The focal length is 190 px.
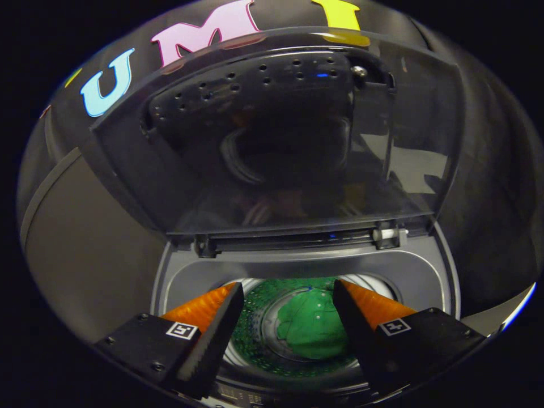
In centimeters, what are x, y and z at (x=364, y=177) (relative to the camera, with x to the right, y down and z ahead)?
(7.7, -2.6, 14.2)

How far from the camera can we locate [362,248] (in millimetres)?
179

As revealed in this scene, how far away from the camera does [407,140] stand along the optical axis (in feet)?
0.36

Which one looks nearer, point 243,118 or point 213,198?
point 243,118

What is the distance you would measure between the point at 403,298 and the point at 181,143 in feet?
1.03

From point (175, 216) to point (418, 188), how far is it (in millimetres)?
272

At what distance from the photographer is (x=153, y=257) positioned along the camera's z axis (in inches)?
9.82

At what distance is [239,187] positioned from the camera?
0.17 meters

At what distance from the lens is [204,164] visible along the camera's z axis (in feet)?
0.49

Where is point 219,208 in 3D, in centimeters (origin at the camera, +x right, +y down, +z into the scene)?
(-5.5, 0.5, 18.8)

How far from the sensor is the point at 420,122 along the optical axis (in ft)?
0.32

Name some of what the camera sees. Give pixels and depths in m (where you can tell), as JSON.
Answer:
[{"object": "green garment", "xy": [315, 331]}, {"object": "washing machine lid", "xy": [284, 142], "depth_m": 0.128}, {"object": "drum", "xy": [255, 323]}, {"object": "top-loading washing machine", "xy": [420, 271]}]

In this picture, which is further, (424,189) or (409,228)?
(409,228)

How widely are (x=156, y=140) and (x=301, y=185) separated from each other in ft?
0.45

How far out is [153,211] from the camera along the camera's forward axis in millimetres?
207

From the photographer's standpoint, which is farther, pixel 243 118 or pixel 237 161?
pixel 237 161

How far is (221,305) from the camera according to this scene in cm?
10.0

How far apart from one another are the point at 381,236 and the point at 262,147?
157 millimetres
